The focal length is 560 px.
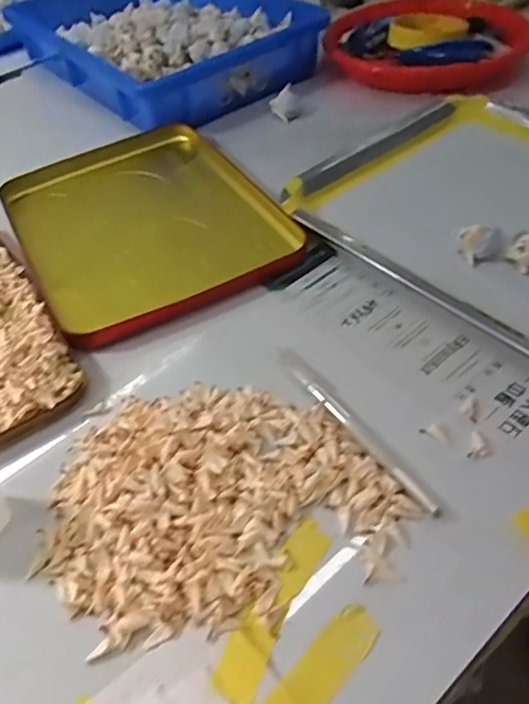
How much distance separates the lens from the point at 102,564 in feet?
0.88

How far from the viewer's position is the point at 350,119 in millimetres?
576

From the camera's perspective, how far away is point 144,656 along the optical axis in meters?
0.25

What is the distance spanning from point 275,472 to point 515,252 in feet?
0.77

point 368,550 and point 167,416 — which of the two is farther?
point 167,416

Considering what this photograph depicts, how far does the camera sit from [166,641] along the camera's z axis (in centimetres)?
25.1

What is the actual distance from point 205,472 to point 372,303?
0.18m

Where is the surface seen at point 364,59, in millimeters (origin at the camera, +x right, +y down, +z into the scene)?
(106, -315, 625)

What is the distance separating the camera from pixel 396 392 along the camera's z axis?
13.82 inches

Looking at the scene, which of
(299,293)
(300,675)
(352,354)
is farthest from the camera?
(299,293)

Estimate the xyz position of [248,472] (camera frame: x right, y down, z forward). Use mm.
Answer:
(-9, 68, 309)

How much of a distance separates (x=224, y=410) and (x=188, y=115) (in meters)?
0.36

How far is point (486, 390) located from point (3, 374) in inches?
11.85

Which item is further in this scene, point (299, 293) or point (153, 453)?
point (299, 293)

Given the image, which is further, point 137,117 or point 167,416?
point 137,117

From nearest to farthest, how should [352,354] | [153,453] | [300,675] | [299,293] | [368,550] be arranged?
[300,675] → [368,550] → [153,453] → [352,354] → [299,293]

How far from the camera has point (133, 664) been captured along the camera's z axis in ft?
0.81

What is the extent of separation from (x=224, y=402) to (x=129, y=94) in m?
0.37

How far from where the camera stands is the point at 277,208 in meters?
0.46

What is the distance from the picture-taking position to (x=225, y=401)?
1.125 ft

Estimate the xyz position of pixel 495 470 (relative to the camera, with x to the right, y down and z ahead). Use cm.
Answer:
(12.4, 6.5, 31.1)

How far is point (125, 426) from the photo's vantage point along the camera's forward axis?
12.74 inches

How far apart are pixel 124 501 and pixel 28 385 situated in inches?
4.26
